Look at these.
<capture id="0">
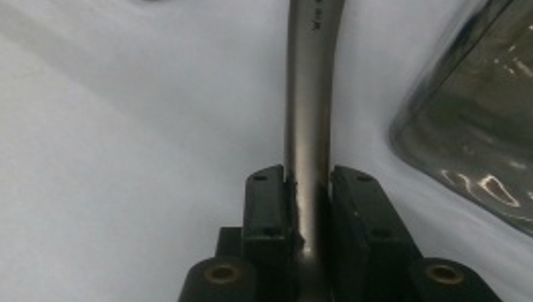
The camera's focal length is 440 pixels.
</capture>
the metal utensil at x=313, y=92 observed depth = 4 inches.
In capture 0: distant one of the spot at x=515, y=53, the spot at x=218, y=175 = The spot at x=218, y=175.
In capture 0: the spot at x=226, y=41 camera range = 6 inches.
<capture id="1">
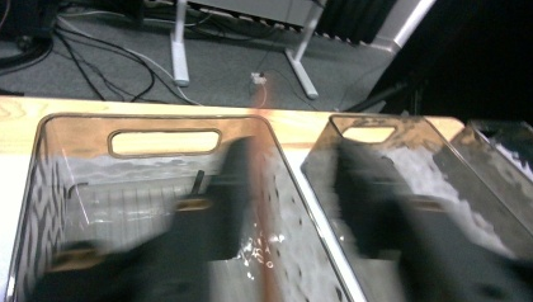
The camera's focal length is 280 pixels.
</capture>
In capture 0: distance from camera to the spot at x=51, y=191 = 5 inches.
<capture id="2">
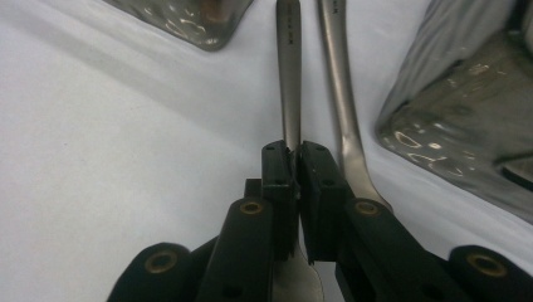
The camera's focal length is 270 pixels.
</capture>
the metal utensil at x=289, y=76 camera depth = 5 inches.
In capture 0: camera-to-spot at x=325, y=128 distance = 4 inches.
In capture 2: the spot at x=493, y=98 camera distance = 3 inches.
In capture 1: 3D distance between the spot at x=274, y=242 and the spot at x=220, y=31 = 72 inches.
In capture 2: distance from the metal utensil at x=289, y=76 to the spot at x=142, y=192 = 3 inches.
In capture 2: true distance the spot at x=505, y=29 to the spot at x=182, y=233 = 5 inches.
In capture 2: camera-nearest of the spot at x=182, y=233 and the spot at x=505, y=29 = The spot at x=505, y=29.
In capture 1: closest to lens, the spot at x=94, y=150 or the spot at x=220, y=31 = The spot at x=94, y=150.
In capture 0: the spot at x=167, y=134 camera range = 5 inches.
